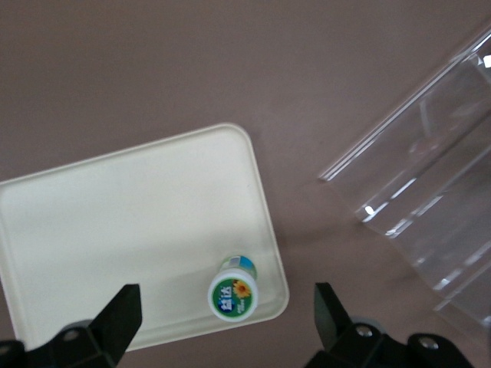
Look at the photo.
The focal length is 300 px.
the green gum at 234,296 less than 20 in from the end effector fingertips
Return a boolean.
True
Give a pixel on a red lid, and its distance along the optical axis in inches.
There isn't a red lid in this view.
